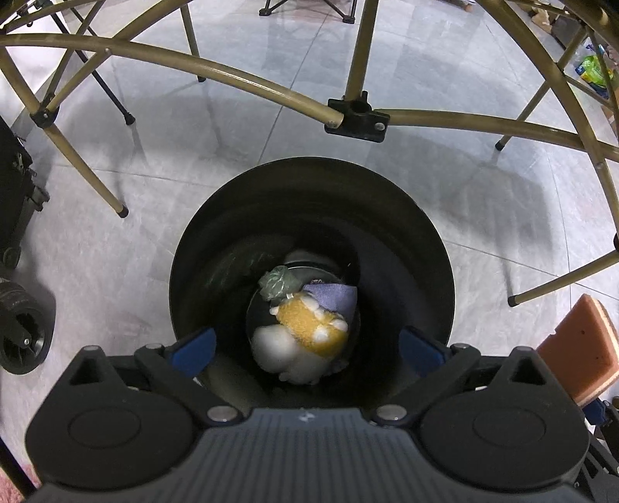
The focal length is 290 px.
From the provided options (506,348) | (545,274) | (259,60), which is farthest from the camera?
(259,60)

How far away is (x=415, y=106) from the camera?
2.095 feet

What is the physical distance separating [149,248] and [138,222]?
67 mm

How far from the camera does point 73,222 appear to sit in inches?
19.53

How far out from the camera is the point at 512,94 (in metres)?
0.73

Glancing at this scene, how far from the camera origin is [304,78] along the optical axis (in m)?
0.65

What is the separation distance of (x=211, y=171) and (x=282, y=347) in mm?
377

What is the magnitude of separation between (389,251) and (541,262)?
523 millimetres

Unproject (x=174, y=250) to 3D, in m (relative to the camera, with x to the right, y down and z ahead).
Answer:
(-0.244, -0.015, 0.489)

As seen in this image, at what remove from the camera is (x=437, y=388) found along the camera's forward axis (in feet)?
0.22

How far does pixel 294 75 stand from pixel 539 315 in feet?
2.75

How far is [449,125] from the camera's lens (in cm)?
18.7

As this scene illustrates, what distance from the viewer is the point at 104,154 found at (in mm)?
557

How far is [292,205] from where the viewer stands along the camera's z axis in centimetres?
28.6

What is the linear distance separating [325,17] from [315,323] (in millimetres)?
1052

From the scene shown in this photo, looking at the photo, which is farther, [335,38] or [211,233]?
[335,38]

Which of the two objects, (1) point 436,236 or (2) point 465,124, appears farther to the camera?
(1) point 436,236

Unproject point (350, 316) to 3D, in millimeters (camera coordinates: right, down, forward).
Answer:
(65, 88, 435)

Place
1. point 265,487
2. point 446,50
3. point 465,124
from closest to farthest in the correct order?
1. point 265,487
2. point 465,124
3. point 446,50

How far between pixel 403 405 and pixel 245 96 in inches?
28.63

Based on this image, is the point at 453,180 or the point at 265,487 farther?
the point at 453,180

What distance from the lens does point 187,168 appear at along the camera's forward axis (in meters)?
0.55

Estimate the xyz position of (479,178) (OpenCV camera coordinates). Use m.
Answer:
(0.406, -0.190, 0.578)
